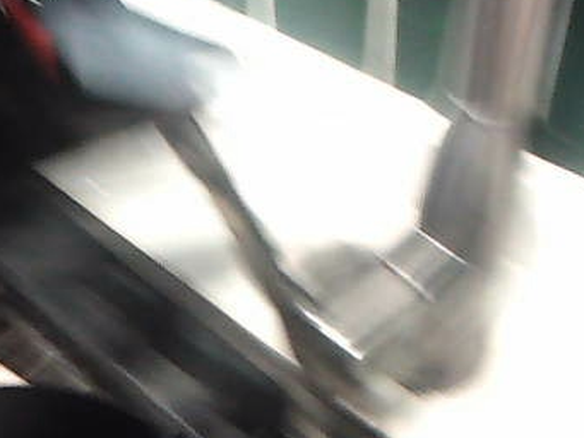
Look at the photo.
> Compute the depth difference, the spot at pixel <286, 106> minus the spot at pixel <492, 77>.
[A] 94.4 centimetres [B] 203.5 centimetres [C] 20.3 centimetres [D] 43.8 centimetres
C
> Compute the depth difference, the spot at pixel <401, 213> minus the spot at pixel <216, 59>.
[A] 14.6 centimetres [B] 26.0 centimetres [C] 8.2 centimetres
A
> The spot at pixel <569, 414> and the spot at pixel <387, 82>: which of them is farther from the lens?
[A] the spot at pixel <569, 414> [B] the spot at pixel <387, 82>
B
> So how far away from us is the spot at pixel <429, 82> in this picture?
[A] 35.1 centimetres [B] 68.2 centimetres
A
> how far apart the spot at pixel <401, 213> and the spot at pixel <569, 414>
[A] 33.0 centimetres [B] 54.0 centimetres [C] 12.3 centimetres [D] 20.2 centimetres
C
> Determine the distance from the spot at pixel <387, 82> to the spot at pixel <216, 59>.
[A] 14.5 centimetres [B] 8.8 centimetres
A
